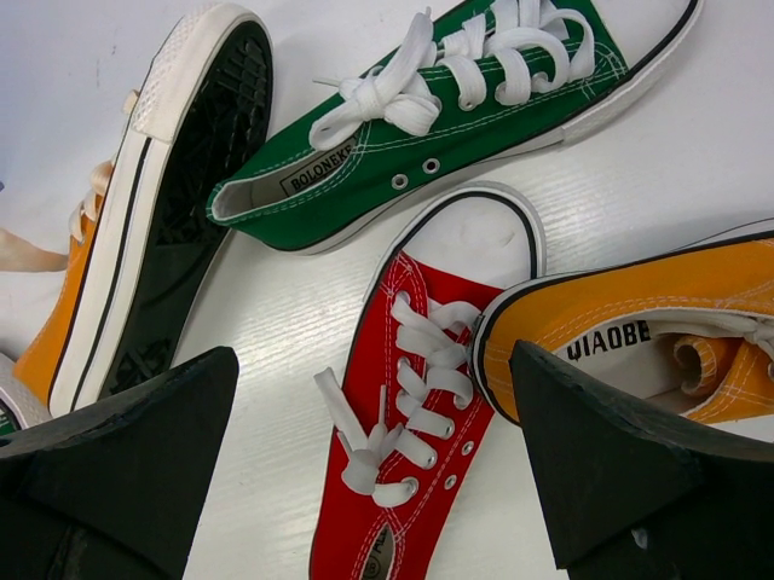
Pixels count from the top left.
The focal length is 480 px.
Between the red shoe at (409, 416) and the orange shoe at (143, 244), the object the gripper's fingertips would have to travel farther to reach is the orange shoe.
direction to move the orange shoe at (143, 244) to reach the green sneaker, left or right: right
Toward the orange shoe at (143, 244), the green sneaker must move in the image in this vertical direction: down.
